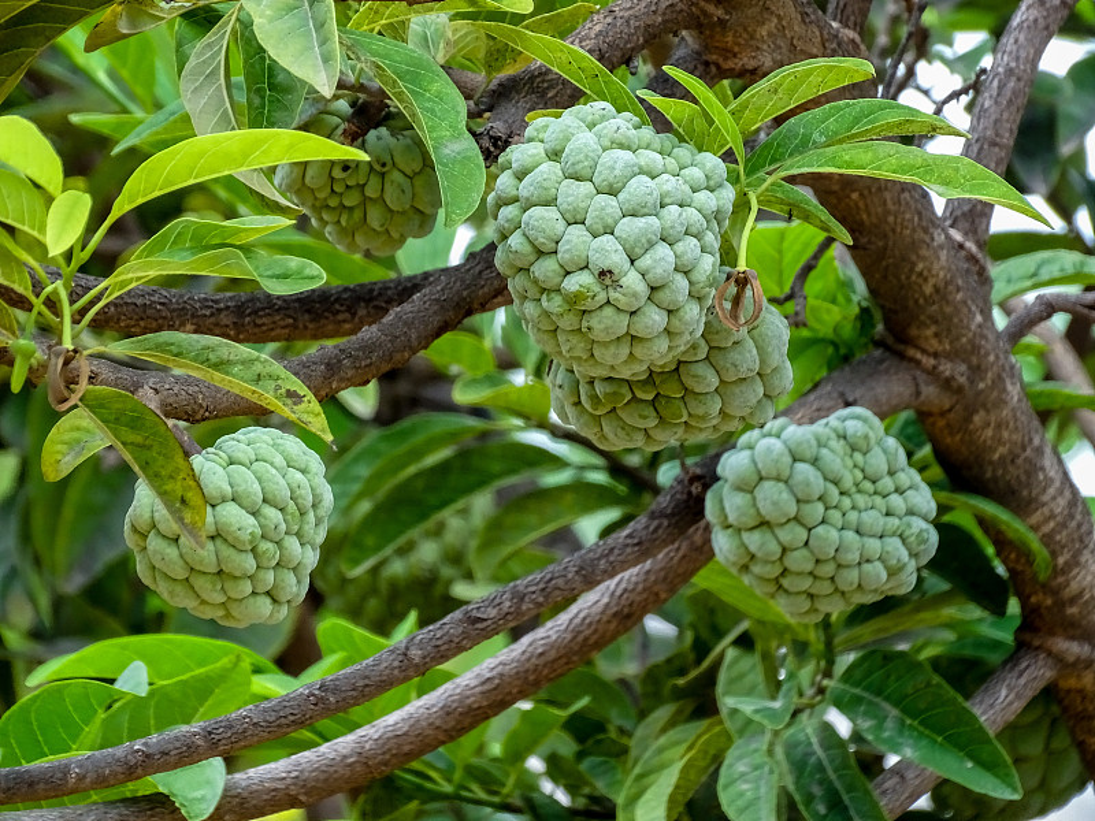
Estimate the distance from the camera to the broad green leaf at [910, 170]. In cm, please. Roughly is fine. Return JSON. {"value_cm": 64}
Depth to pixel [544, 267], please. In cm, please. Roughly is fine. Return JSON. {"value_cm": 61}
Report the depth value at pixel [385, 340]. In cm, please. Roughly is fine. Return JSON. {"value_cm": 68}
Can you tell how far pixel [285, 23] is from the camera (cm)? Roughly is fine. Return JSON. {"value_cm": 61}
How much distance lies between the broad green leaf at [910, 170] and pixel [544, 267], point to point (cm)? Roughly is fine. Return JSON. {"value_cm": 13}
How far off is pixel [170, 352] from whoever took this picture (cm)? Roughly is fine. Return JSON. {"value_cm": 63}
Now find how far pixel [385, 340] is from pixel [285, 23]. In cm, please. Roughly is fine. Return JSON. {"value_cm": 13}
